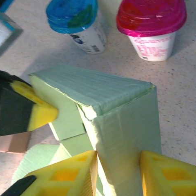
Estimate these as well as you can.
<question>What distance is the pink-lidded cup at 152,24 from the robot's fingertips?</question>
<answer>about 18.4 centimetres</answer>
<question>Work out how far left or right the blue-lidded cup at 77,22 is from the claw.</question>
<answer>left: 6.8 centimetres</answer>
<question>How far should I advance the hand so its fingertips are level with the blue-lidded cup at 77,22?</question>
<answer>about 22.8 centimetres</answer>
